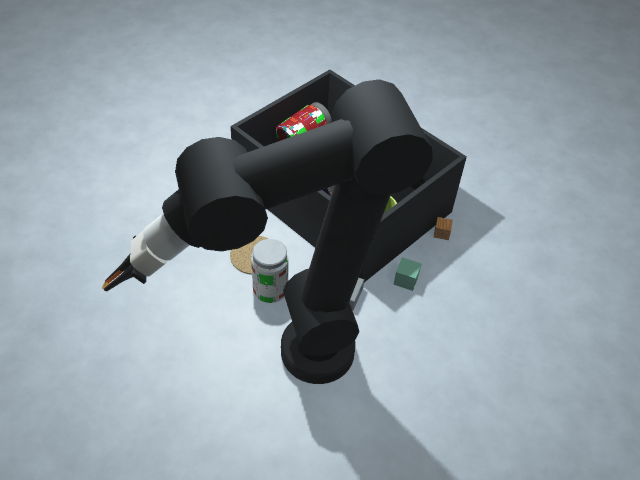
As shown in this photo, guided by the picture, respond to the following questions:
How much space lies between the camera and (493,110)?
6.041ft

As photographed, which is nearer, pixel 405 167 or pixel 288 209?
pixel 405 167

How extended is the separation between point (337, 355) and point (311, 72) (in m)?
0.90

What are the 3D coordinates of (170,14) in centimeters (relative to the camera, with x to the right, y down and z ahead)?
(-43.6, -65.8, 206.9)

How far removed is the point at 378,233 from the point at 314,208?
14.8 cm

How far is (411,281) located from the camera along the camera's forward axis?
4.695 feet

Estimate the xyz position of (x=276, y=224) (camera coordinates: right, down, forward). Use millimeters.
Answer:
(-95, -34, 1554)

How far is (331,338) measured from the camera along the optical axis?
1210 millimetres

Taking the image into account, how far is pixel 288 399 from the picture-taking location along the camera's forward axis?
1281 millimetres

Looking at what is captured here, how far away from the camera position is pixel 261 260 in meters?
1.33

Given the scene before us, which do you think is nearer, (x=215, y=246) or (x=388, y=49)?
(x=215, y=246)

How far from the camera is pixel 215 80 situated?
1.88 meters

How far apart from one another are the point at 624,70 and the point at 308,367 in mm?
1317

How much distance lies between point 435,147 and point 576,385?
555 mm

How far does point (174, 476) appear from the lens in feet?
3.88

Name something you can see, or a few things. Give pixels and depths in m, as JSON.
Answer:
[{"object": "jar", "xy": [269, 270], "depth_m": 1.336}]

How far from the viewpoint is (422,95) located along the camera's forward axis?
187.0cm

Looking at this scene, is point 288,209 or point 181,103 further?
point 181,103
